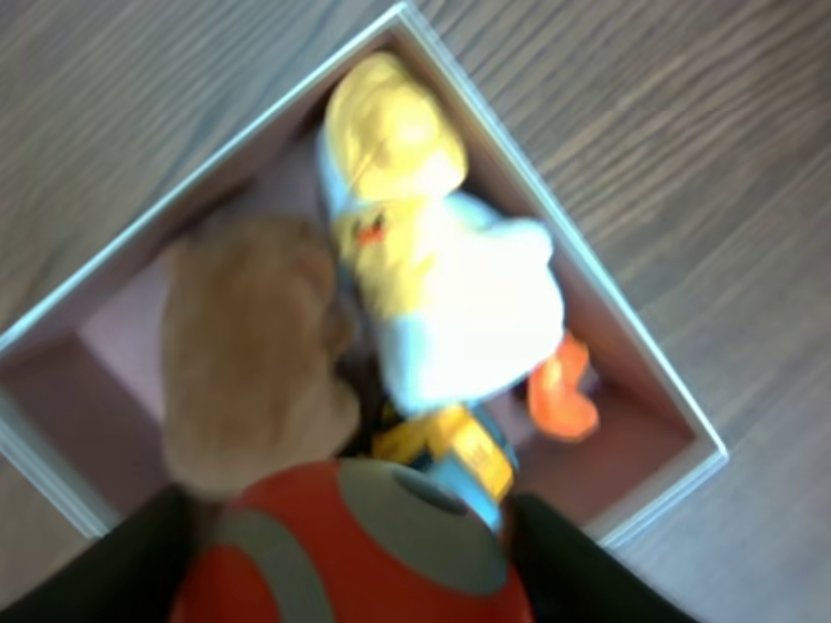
Decreasing the gripper's distance from the container @ 54,391 requires a lateral move to the left.
In image coordinates, the gripper lies on the following side of the brown toy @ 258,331: right.
